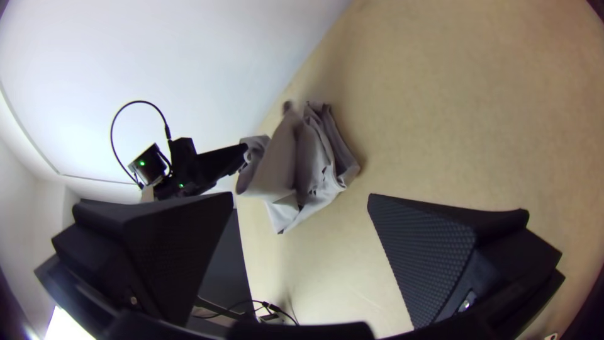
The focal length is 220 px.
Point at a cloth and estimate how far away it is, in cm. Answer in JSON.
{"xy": [302, 168], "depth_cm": 44.5}
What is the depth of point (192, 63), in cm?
47.8
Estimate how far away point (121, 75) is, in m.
0.418
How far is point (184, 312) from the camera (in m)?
0.054
